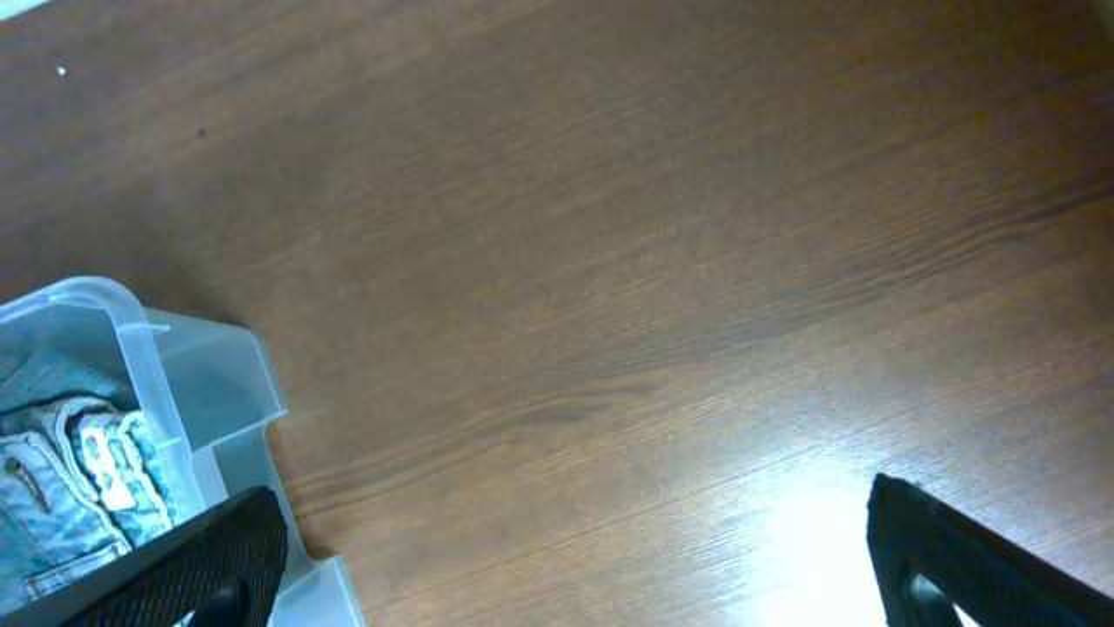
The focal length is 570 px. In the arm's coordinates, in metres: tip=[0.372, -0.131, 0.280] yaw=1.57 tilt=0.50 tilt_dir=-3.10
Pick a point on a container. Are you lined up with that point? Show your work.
Container: pixel (195, 364)
Where the gripper would land: (564, 392)
Gap right in the picture ~ -0.194 m
Gap up in the picture ~ 0.019 m
Picture right, in the arm's axes = (cos(yaw), sin(yaw)) = (cos(1.57), sin(1.57)) = (0.001, 1.000)
Picture up, in the arm's axes = (-sin(yaw), cos(yaw)) = (-1.000, 0.001)
Move = gap right * picture right + gap up * picture up = -0.194 * (0.001, 1.000) + 0.019 * (-1.000, 0.001) = (-0.019, -0.194) m
Target = tip + move = (0.372, -0.131) + (-0.019, -0.194) = (0.353, -0.325) m
Length of the move = sqrt((-0.019)**2 + (-0.194)**2) = 0.195 m
Lined up (within 0.02 m)? 0.195 >= 0.02, so no
